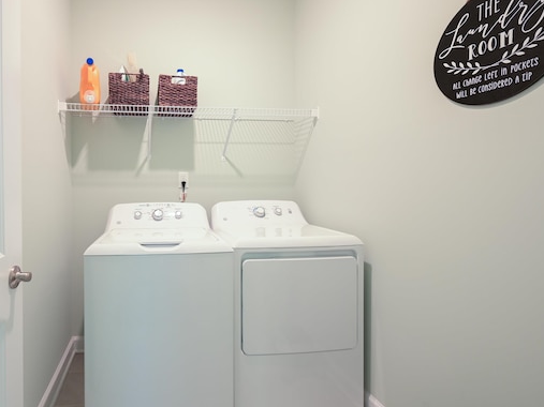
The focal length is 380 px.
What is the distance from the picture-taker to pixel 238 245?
5.76 feet

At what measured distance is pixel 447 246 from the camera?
1.44 meters

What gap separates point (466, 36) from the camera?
53.0 inches

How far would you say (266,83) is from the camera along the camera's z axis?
9.10 feet

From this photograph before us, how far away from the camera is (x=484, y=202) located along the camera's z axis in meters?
1.29

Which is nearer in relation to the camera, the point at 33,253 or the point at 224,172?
the point at 33,253

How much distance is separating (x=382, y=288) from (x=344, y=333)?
28cm

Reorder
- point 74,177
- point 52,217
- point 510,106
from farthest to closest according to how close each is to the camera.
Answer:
point 74,177 > point 52,217 > point 510,106

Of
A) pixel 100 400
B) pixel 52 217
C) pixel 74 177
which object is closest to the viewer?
pixel 100 400

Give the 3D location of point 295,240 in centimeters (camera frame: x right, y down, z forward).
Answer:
(11, 18, 181)

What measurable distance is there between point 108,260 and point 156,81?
1437 mm

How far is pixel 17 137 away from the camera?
102 centimetres

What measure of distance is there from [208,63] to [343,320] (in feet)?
6.25

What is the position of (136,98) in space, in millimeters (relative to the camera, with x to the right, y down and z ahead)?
(-820, -639, 2258)

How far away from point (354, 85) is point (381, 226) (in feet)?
2.53

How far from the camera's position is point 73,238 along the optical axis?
96.1 inches

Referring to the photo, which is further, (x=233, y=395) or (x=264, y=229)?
(x=264, y=229)

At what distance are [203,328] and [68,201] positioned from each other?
4.24ft

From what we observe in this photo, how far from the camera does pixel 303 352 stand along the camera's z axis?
70.6 inches

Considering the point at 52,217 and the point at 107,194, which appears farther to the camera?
the point at 107,194

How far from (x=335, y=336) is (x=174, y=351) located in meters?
0.75

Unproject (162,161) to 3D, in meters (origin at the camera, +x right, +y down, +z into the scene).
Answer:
(-0.76, -0.29, 2.58)

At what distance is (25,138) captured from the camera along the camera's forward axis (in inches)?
59.8
